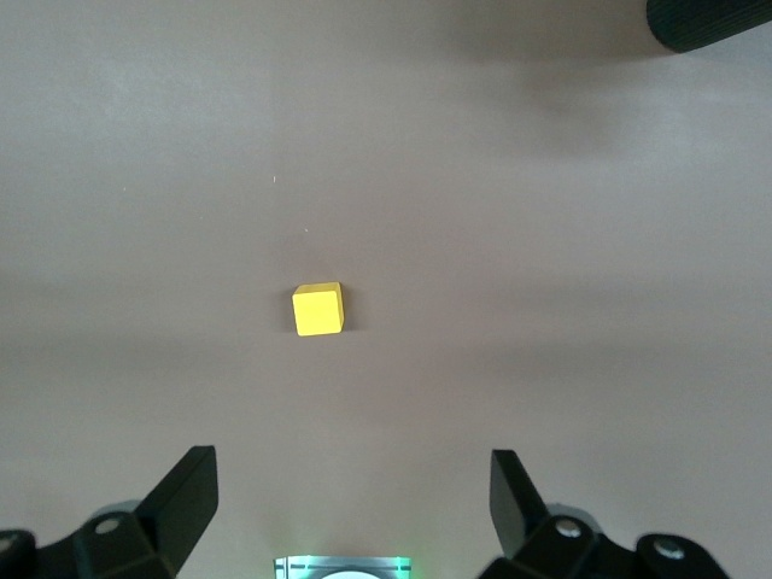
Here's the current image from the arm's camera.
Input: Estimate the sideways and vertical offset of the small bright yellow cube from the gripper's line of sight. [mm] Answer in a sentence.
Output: The planar move that aligns the end effector with the small bright yellow cube is 65 millimeters left and 6 millimeters up.
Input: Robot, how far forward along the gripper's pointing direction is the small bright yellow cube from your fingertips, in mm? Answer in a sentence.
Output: Only counting the approach direction, the small bright yellow cube is forward of the fingertip plane by 358 millimeters.
